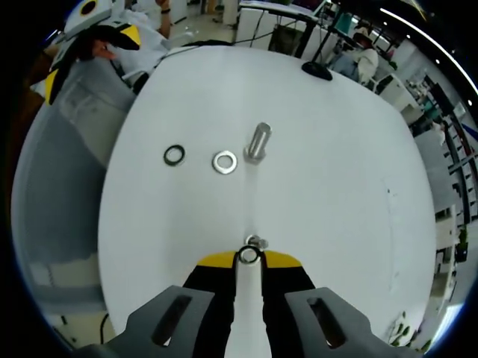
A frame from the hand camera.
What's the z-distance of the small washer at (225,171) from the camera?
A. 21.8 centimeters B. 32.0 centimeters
A

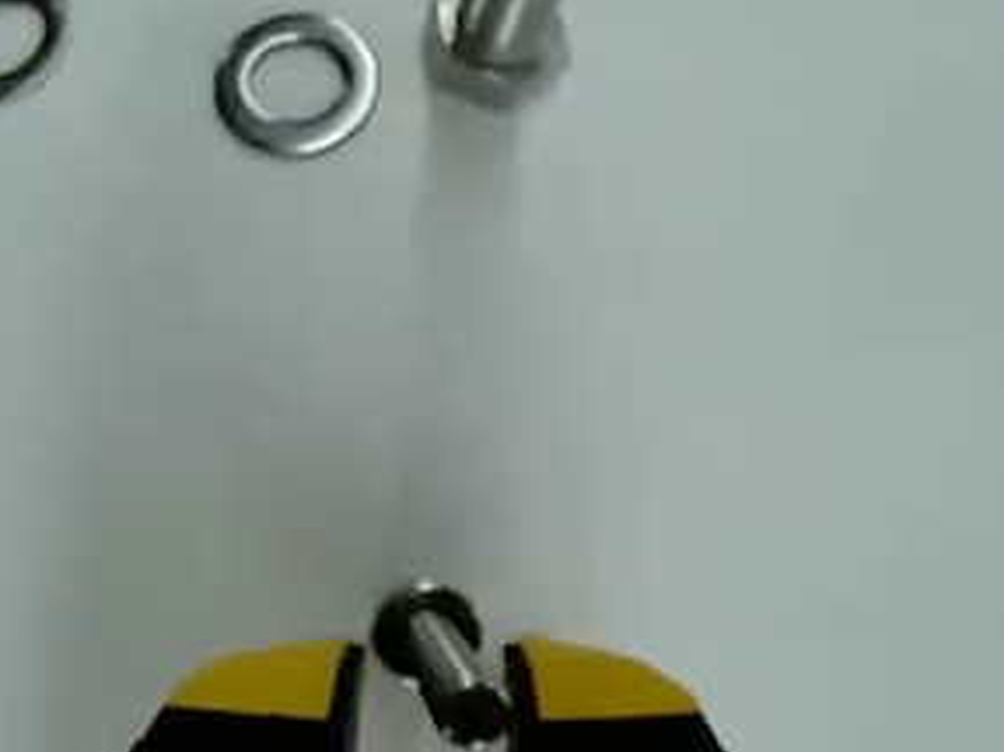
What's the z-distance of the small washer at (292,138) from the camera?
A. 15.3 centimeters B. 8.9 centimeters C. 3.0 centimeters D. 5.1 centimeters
A

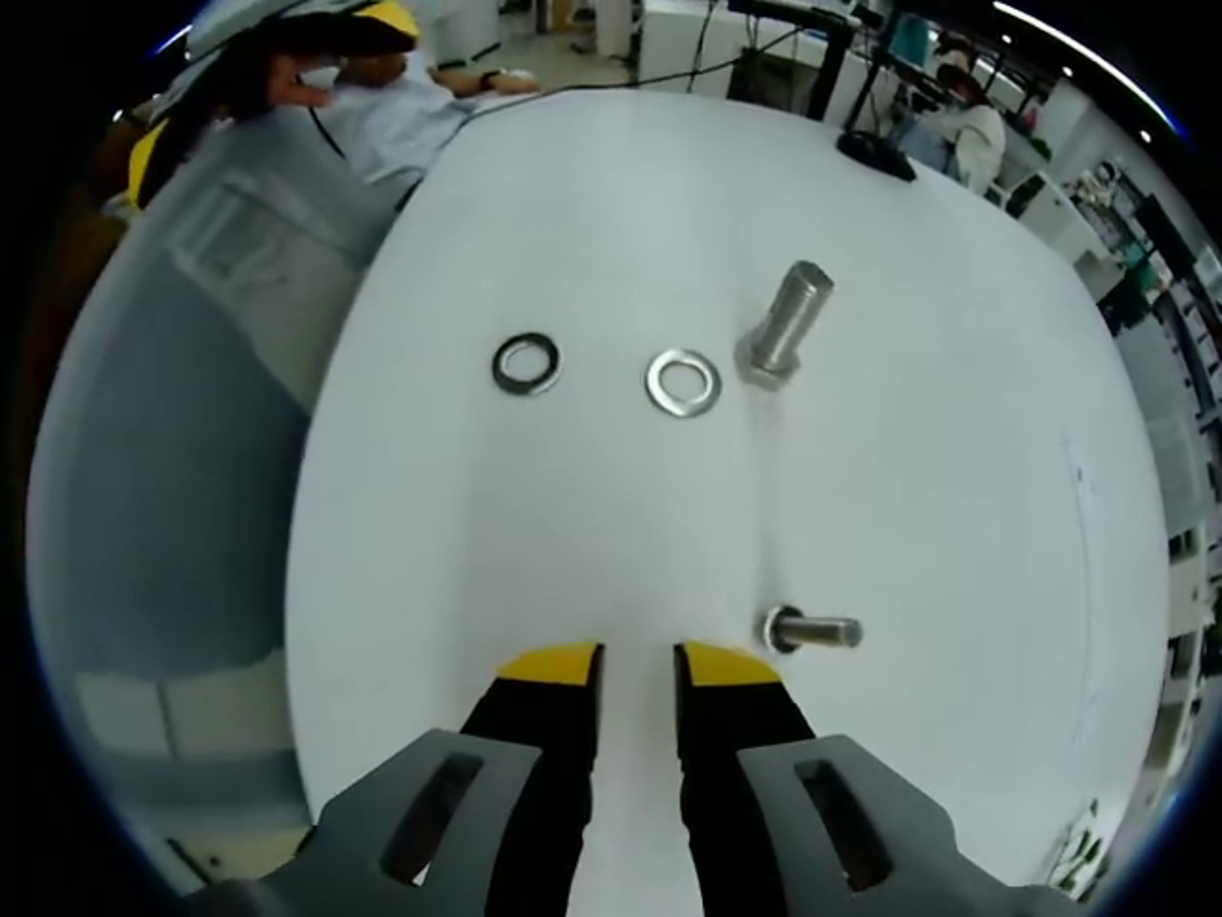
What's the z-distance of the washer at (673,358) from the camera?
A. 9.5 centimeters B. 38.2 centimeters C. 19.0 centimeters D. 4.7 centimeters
C

